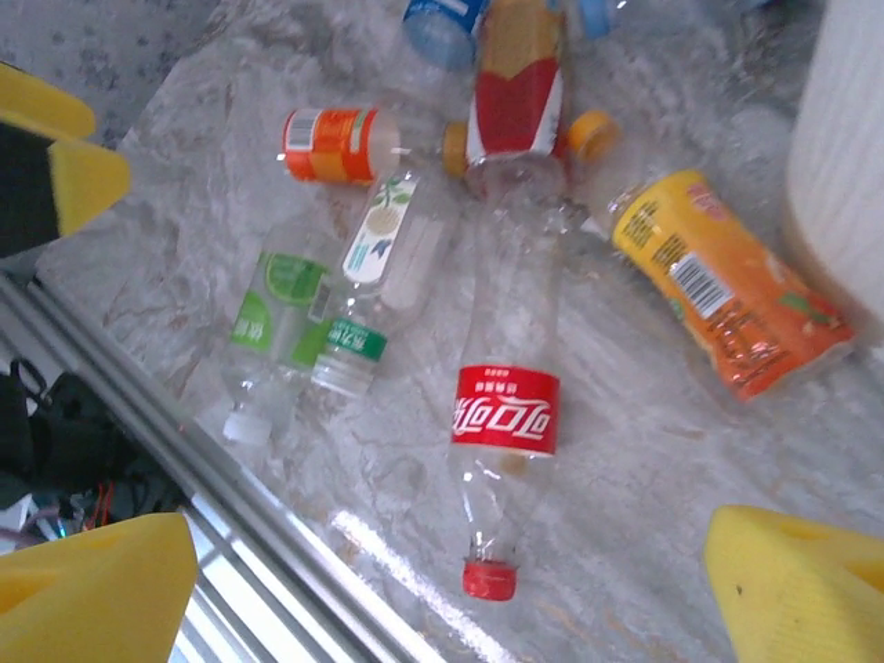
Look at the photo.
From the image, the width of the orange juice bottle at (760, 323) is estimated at 5.5 cm.
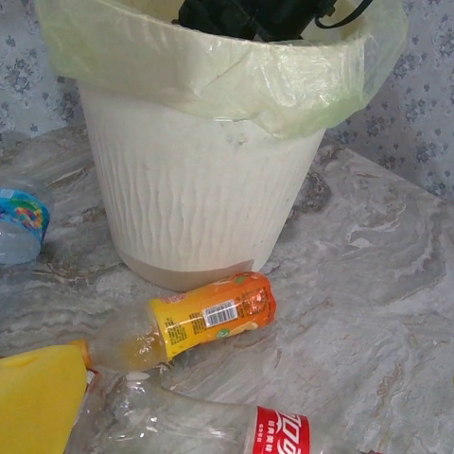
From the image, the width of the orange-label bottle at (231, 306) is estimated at 5.4 cm.
